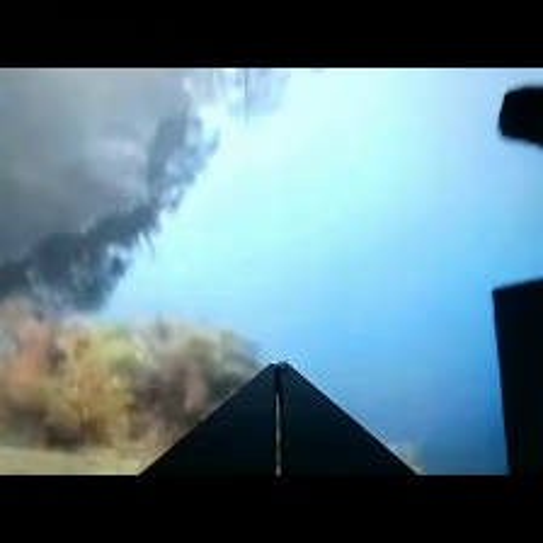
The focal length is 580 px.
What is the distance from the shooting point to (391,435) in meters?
0.398

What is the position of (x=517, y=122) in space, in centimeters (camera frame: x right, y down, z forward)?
(18.3, -11.0, 40.2)

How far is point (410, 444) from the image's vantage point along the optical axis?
0.399m

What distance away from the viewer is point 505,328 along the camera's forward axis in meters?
0.399

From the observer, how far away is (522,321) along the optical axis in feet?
1.306

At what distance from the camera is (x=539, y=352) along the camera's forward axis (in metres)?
0.395

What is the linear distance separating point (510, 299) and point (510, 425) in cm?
8.6

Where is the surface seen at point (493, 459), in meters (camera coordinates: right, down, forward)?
(0.164, 0.122, 0.399)

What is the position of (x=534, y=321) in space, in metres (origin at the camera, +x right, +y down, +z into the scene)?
(0.192, 0.028, 0.397)

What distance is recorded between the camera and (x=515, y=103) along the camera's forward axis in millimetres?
402

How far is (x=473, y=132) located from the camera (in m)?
0.401

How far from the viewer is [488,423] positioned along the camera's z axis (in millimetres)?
399

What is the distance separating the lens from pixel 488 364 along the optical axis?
1.311 feet
